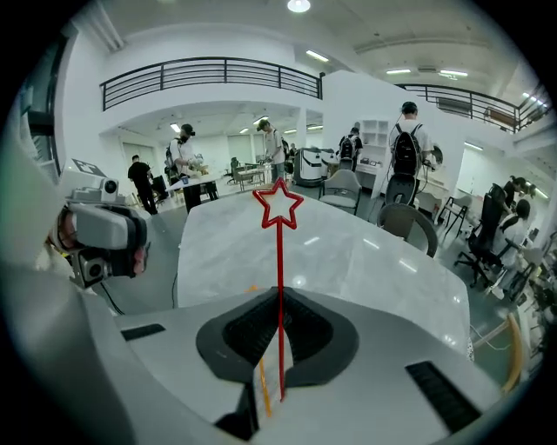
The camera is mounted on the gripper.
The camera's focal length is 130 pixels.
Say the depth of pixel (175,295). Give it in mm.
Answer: 1064 millimeters
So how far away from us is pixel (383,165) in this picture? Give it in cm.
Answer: 249.8 centimeters
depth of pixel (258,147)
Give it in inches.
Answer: 192.6 inches
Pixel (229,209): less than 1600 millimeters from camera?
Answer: yes
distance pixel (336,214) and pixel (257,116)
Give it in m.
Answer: 5.042 meters
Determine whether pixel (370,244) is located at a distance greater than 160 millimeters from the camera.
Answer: yes
